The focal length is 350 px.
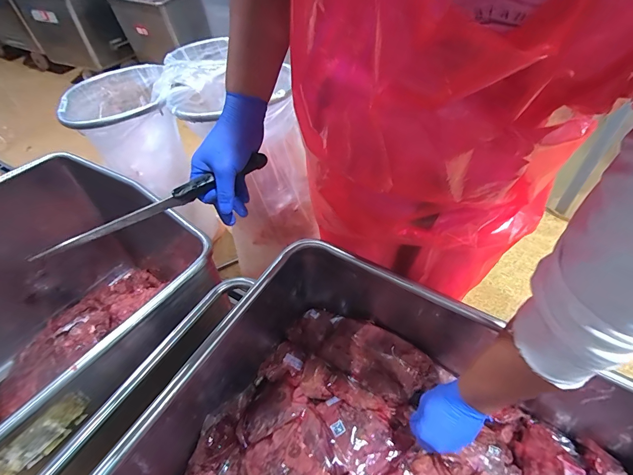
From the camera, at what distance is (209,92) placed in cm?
92.8

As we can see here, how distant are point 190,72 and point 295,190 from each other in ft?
1.361

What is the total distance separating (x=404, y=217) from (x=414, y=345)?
0.981 ft

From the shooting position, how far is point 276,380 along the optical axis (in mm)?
717

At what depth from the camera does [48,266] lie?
114.6 cm

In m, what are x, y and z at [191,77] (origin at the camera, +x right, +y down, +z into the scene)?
(-0.331, -0.423, 0.915)

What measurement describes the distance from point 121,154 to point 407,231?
807mm

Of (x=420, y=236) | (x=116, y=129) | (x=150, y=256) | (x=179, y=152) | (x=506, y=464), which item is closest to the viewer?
(x=420, y=236)

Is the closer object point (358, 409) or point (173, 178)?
point (358, 409)

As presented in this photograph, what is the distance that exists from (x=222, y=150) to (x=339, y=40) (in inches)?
8.45

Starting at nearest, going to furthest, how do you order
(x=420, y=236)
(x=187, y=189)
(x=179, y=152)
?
1. (x=187, y=189)
2. (x=420, y=236)
3. (x=179, y=152)

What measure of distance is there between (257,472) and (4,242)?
3.347 feet

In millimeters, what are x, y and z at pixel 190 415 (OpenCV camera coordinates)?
(-189, 268, 520)

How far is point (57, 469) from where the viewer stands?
445 mm

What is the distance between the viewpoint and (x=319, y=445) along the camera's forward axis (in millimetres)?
591

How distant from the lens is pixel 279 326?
717 mm

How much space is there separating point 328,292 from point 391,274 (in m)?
0.216

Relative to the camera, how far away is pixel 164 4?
1974 millimetres

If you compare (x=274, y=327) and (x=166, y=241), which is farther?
(x=166, y=241)

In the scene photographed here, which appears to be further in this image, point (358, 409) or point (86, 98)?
point (86, 98)

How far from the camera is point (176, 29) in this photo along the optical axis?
2107mm

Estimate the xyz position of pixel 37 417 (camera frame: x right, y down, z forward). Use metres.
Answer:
(-0.400, 0.258, 0.495)

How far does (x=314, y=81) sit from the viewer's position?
0.341 metres
